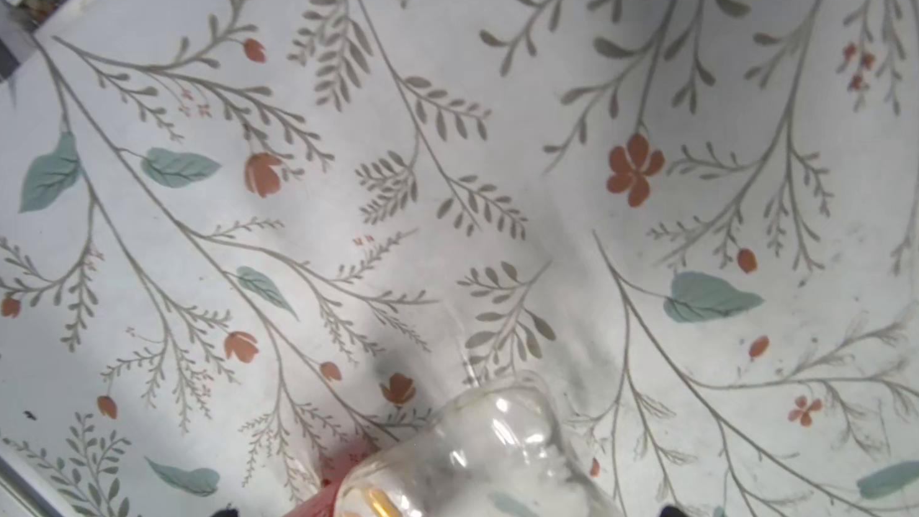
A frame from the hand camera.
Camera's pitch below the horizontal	77°
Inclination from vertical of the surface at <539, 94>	90°
